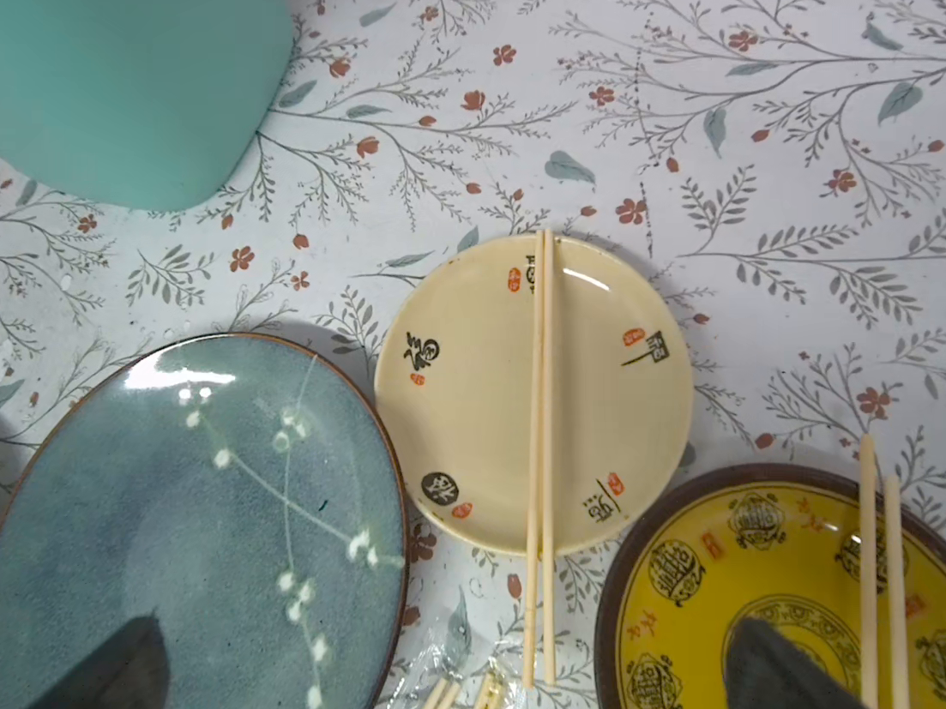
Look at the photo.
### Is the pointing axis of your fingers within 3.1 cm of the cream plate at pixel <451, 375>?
no

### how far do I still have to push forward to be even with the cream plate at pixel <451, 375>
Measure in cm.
19.9

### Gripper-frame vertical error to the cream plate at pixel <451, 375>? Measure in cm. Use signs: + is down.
6.9

